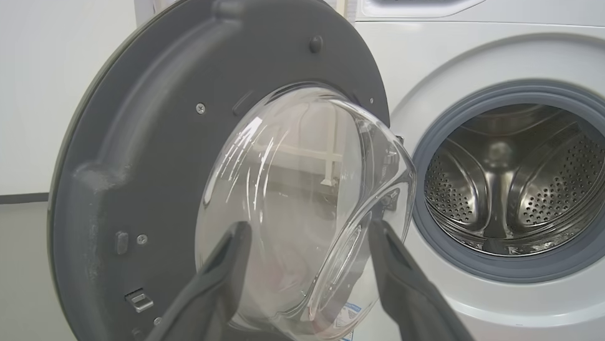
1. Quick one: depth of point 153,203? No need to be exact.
approx. 210 mm
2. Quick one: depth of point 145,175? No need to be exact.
approx. 202 mm
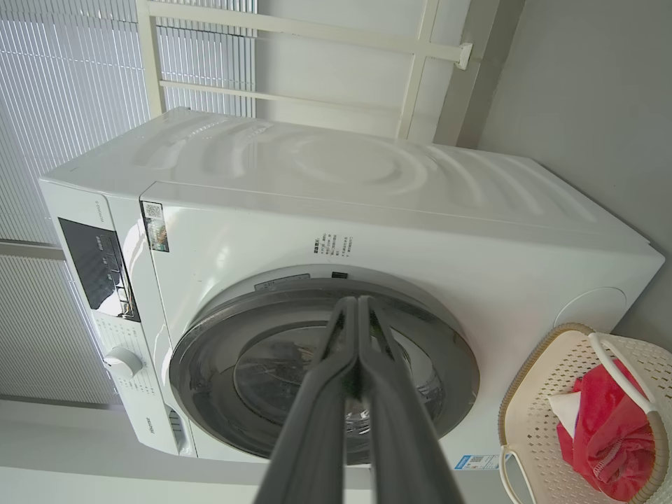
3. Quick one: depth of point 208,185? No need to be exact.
approx. 446 mm
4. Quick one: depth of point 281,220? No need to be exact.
approx. 405 mm
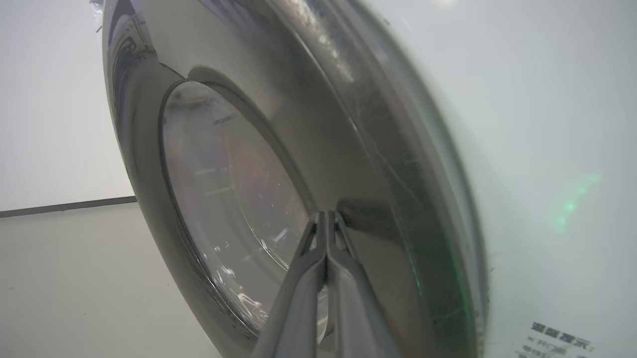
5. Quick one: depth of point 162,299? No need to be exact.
approx. 780 mm
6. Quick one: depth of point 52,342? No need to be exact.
approx. 613 mm
